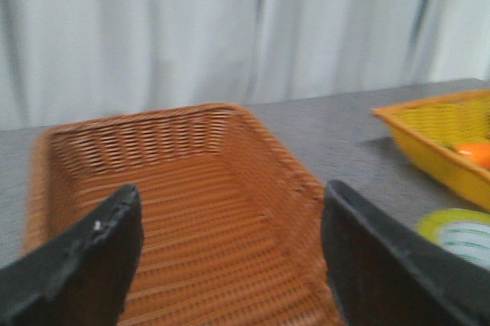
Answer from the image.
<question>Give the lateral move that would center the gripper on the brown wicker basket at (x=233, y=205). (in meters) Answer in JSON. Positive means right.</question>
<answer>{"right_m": 0.006}</answer>
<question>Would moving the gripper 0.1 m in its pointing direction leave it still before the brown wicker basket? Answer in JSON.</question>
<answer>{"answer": true}</answer>
